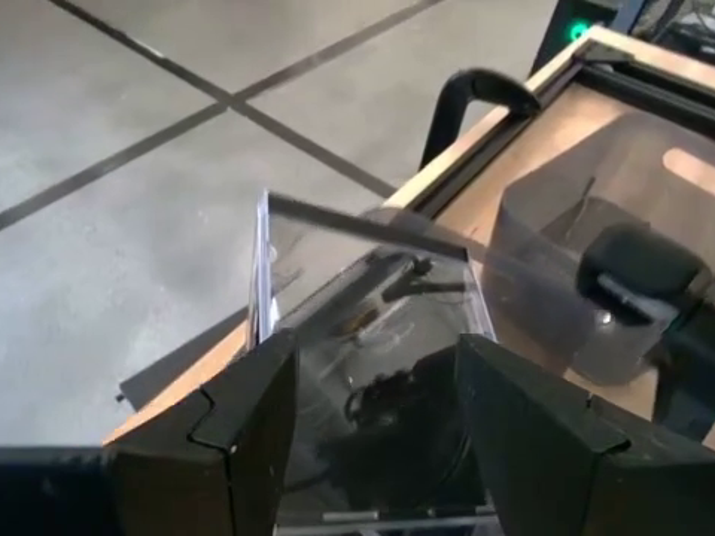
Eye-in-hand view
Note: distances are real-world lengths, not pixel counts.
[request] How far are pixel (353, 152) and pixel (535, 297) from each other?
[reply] ~171.8 cm.
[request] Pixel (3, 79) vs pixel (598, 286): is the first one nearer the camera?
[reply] Nope.
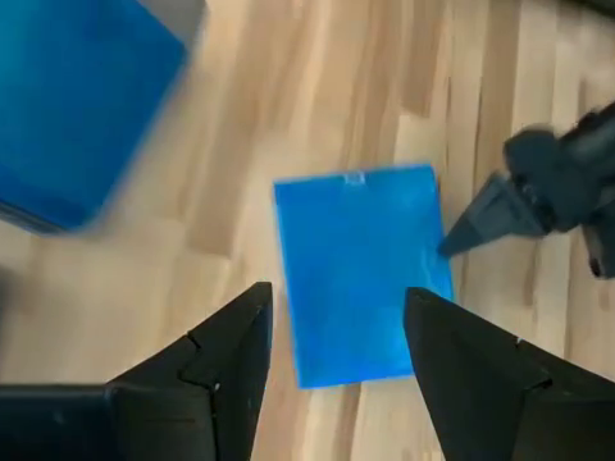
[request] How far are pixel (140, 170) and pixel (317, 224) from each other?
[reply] ~14.6 cm.
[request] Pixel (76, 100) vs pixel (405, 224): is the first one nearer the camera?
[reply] Yep.
